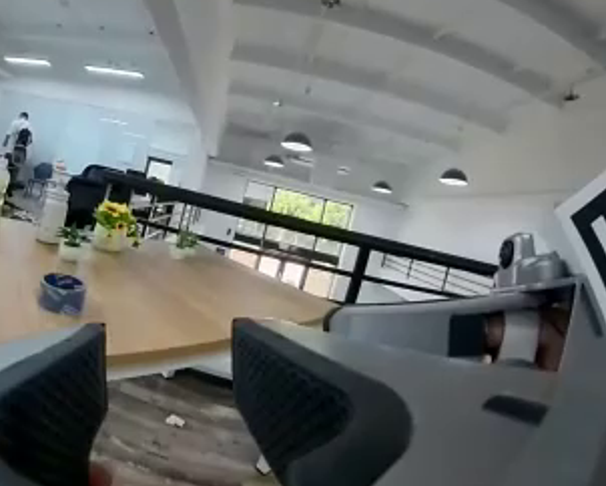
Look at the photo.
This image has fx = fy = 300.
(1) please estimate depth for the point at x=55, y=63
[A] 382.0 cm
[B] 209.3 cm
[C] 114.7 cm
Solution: [A] 382.0 cm
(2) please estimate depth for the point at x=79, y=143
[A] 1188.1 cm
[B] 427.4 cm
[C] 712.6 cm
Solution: [B] 427.4 cm
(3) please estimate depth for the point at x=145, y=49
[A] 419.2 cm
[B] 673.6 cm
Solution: [A] 419.2 cm
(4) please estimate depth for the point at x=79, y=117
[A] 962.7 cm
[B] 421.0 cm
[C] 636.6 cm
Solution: [B] 421.0 cm
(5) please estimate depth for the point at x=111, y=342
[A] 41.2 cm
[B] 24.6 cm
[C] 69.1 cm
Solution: [A] 41.2 cm
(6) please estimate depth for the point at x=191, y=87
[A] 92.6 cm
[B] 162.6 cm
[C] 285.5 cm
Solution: [C] 285.5 cm
